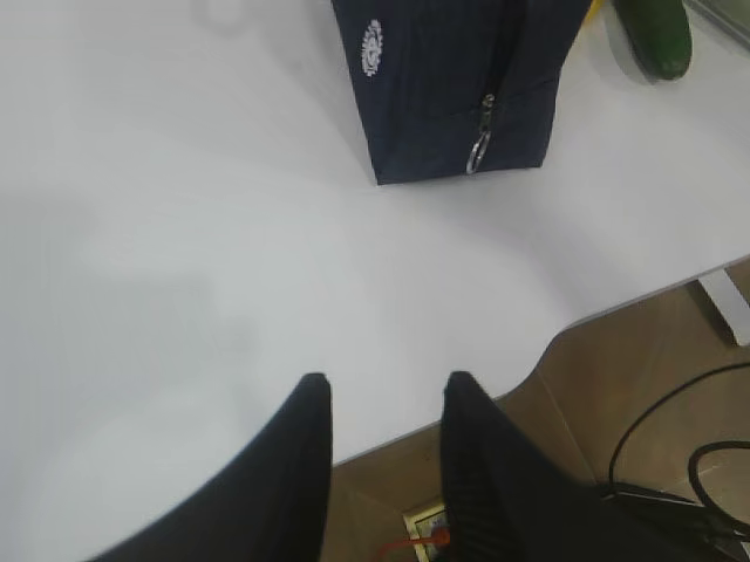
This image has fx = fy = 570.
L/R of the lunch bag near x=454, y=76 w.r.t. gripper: right
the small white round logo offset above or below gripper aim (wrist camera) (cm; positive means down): -8
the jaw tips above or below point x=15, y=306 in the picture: below
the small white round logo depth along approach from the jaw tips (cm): 30
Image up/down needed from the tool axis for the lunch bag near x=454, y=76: up
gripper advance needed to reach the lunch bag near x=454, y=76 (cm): 25
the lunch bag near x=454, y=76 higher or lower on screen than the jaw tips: higher
